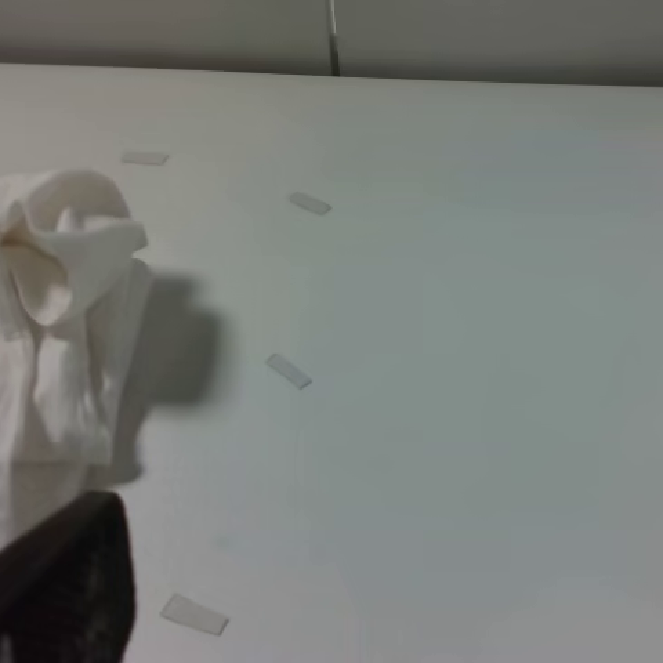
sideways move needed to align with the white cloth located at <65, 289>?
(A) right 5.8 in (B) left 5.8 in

(B) left 5.8 in

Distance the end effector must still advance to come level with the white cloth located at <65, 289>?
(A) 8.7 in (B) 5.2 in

(A) 8.7 in

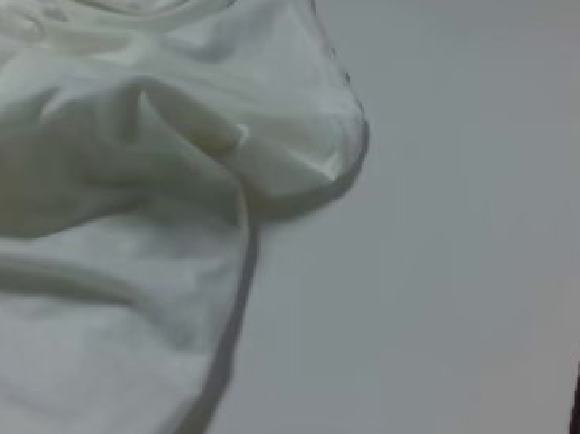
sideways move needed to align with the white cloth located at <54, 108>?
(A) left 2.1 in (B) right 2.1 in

(A) left 2.1 in

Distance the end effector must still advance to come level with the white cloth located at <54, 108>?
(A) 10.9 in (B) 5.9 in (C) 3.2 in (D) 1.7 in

(A) 10.9 in

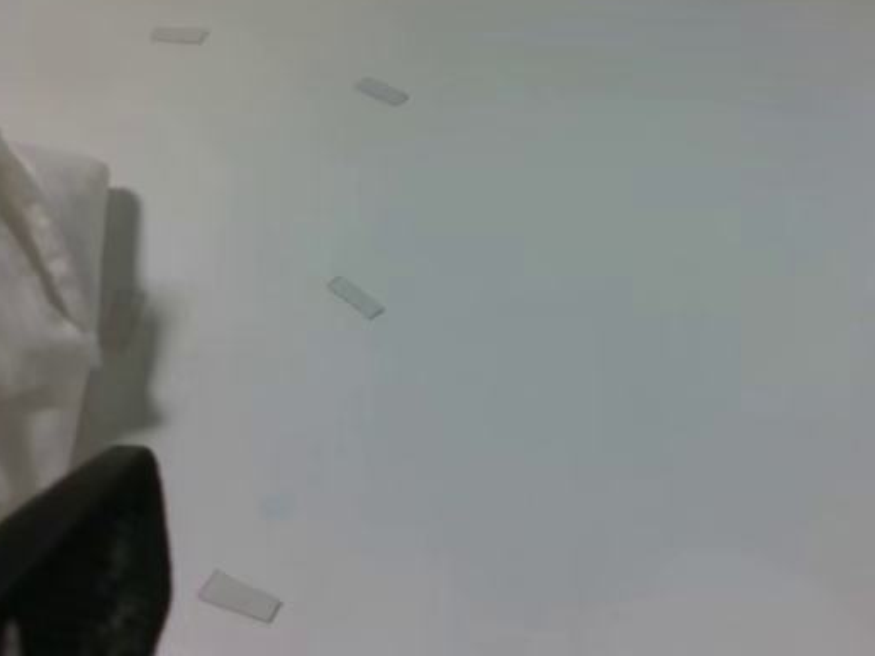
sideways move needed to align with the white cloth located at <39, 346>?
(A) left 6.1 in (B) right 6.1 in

(A) left 6.1 in

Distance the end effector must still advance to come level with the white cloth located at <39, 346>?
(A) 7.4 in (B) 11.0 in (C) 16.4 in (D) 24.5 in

(A) 7.4 in

